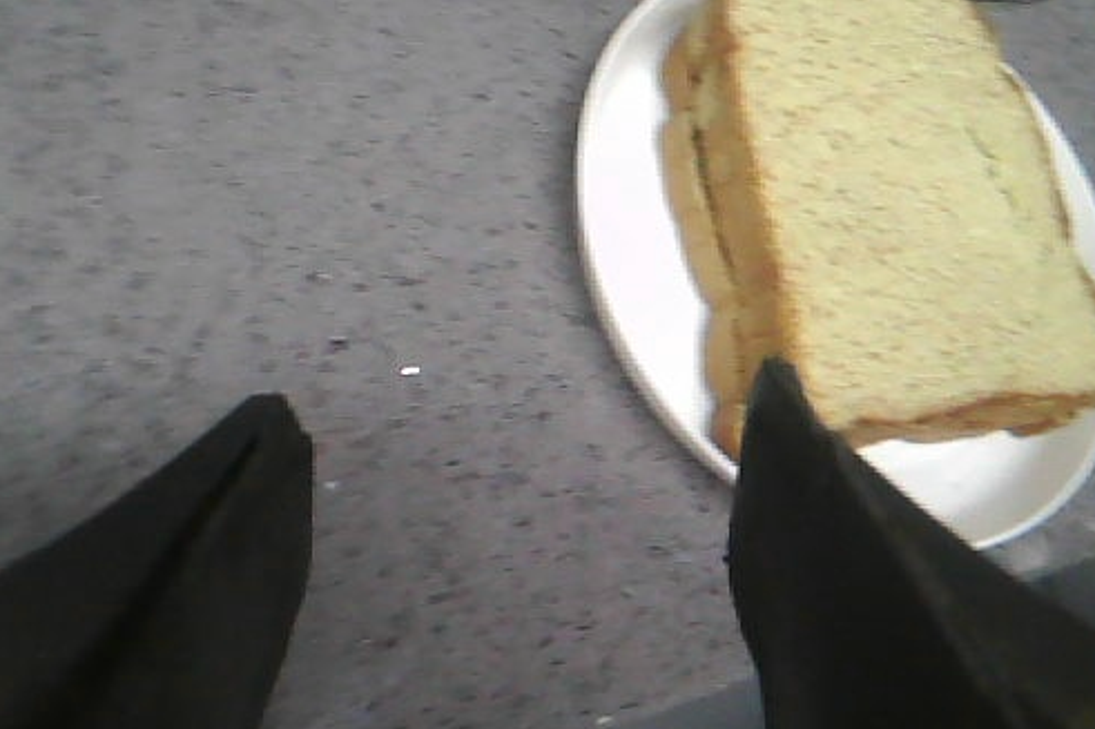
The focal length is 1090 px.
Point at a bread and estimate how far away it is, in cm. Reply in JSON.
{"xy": [864, 188], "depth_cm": 28.2}
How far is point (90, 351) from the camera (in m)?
0.237
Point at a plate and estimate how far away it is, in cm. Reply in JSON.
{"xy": [991, 484], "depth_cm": 30.2}
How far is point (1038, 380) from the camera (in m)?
0.281
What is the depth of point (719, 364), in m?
0.282
